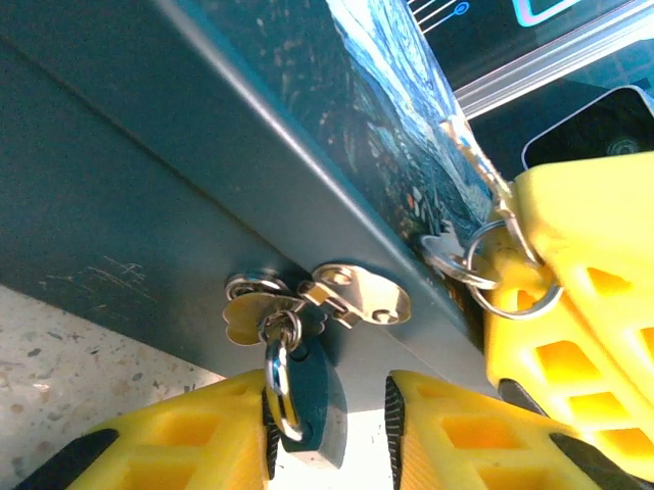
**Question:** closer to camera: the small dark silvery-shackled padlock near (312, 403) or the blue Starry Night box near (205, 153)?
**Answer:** the blue Starry Night box

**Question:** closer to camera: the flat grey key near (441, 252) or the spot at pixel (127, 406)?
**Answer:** the flat grey key near (441, 252)

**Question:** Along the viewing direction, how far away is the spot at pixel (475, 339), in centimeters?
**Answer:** Approximately 7.7 centimeters.

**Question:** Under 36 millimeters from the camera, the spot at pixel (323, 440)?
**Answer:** No.

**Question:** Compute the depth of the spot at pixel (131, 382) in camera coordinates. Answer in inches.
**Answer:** That's 3.7 inches.

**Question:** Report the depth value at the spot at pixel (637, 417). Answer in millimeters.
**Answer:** Looks like 68 millimeters.

